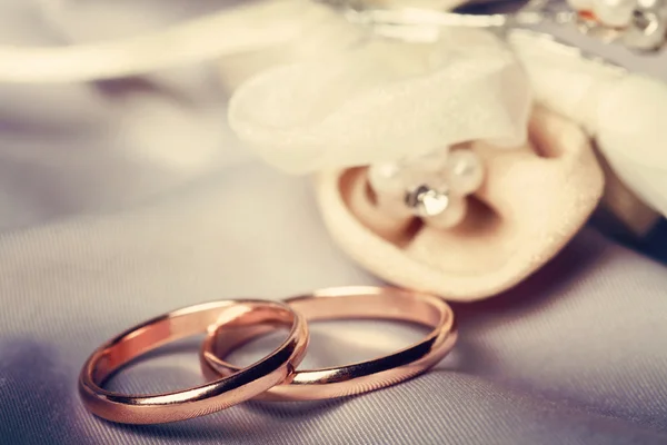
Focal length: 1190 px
1. What's the depth to the sparkling gemstone located at 427,200? Answer in inches. No need to be exact. Use a full sentence.
The distance from the camera to the sparkling gemstone located at 427,200 is 4 inches.
2. Estimate the distance from the camera to the pearl bead located at 464,171. Answer in inches. No need to be exact. Use a full sentence.
The distance between the lens and the pearl bead located at 464,171 is 4 inches.
3. please estimate depth for the ring band located at 354,372
Answer in inches. No need to be exact. Use a full sentence.
The ring band located at 354,372 is at a depth of 4 inches.
